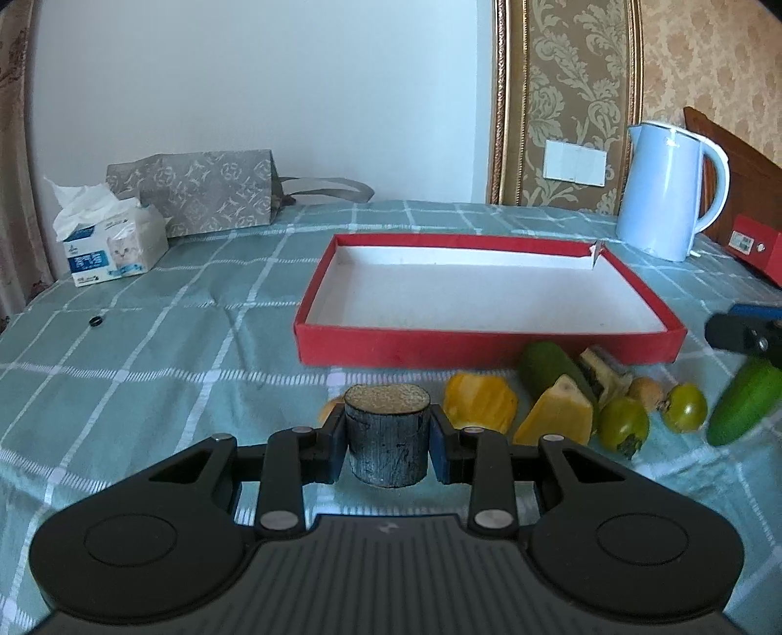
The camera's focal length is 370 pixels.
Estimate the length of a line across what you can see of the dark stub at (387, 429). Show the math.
True size ≈ 4.1 cm
Edges: (386, 384), (389, 488)
Size in pixels = √((389 - 386)² + (488 - 384)²) = 104 px
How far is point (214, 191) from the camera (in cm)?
47.9
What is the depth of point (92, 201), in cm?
33.7
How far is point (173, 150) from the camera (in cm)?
68.4
